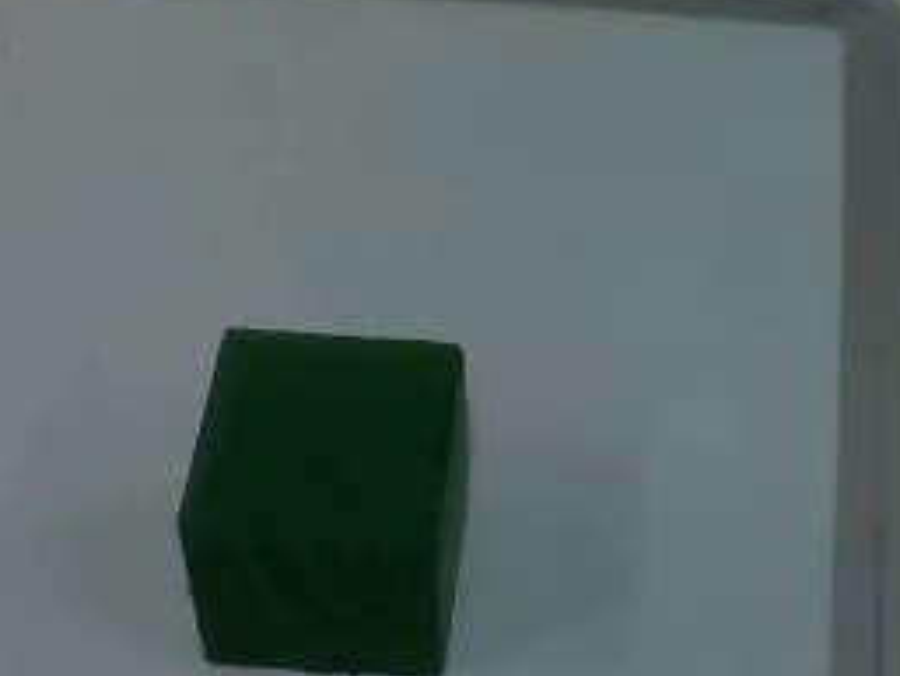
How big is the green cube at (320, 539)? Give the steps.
True span ≈ 6.8 cm
Endpoints: (311, 669), (335, 334)
Apparent span = √((335 − 311)² + (669 − 334)²) = 336 px
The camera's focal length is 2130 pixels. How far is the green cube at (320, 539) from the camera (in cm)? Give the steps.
Distance = focal length × true span / apparent span = 2130 × 6.8 / 336 = 43.1 cm
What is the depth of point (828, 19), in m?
0.573
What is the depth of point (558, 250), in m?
0.514
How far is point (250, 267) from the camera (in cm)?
50.8
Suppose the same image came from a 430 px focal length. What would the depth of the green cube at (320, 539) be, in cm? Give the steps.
Distance = focal length × true span / apparent span = 430 × 6.8 / 336 = 8.7 cm
